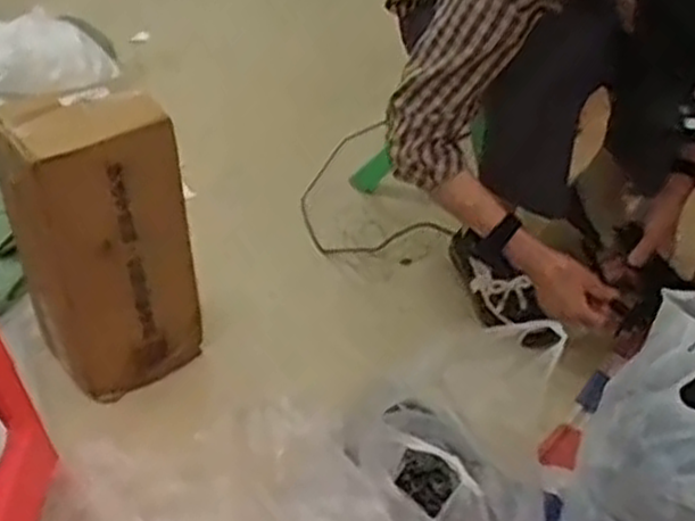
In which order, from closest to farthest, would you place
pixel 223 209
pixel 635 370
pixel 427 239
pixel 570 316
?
pixel 635 370
pixel 570 316
pixel 427 239
pixel 223 209

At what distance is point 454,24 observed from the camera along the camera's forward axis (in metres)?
1.040

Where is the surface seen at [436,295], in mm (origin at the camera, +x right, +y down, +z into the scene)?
(129, 50, 1328)

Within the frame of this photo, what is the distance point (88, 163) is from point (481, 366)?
505 millimetres

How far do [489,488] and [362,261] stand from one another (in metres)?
0.481

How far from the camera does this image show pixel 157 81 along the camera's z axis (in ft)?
6.213

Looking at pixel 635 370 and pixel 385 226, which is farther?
pixel 385 226

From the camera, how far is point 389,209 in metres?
1.494

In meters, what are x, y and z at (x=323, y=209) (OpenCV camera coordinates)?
(-0.040, -0.084, 1.516)

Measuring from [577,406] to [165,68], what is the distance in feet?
3.913

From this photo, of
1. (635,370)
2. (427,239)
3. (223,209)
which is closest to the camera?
(635,370)

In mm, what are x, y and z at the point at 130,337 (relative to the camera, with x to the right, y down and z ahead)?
(-274, 97, 1141)

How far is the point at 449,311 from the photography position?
1330 millimetres

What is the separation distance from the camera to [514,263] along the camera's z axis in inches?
46.18

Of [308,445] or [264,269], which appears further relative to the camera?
[264,269]

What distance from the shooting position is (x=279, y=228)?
4.741 feet

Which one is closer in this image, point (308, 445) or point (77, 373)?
point (308, 445)

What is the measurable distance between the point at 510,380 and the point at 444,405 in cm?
8.2

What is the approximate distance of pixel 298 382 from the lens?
54.14 inches

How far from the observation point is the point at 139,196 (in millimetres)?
1090

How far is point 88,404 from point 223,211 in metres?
0.399

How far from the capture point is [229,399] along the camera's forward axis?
1321 millimetres

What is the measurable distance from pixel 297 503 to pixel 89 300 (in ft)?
1.304
